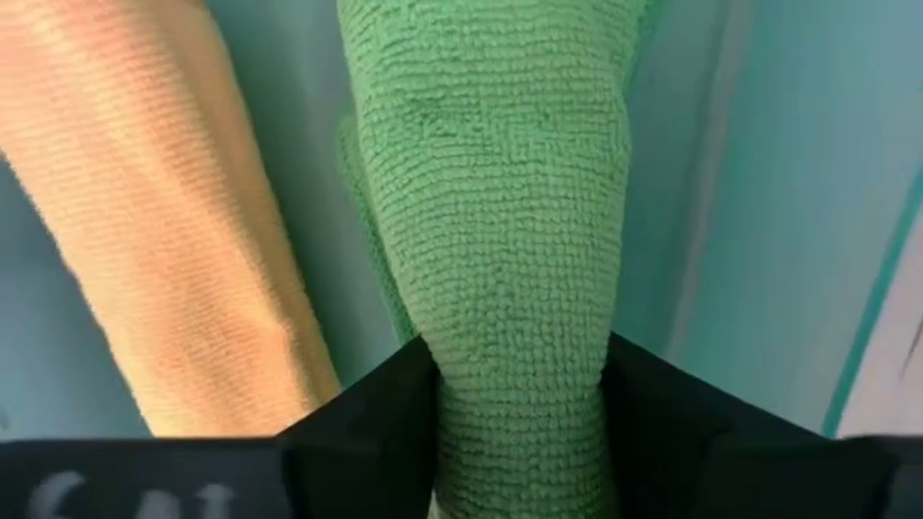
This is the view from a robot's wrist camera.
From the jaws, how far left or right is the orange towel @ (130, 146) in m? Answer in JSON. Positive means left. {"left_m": 0.081}
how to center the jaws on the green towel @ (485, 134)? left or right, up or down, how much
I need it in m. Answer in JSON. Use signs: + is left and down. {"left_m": 0.007, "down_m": -0.049}
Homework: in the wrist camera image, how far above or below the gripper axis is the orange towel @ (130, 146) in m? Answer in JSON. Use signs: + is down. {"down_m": -0.046}
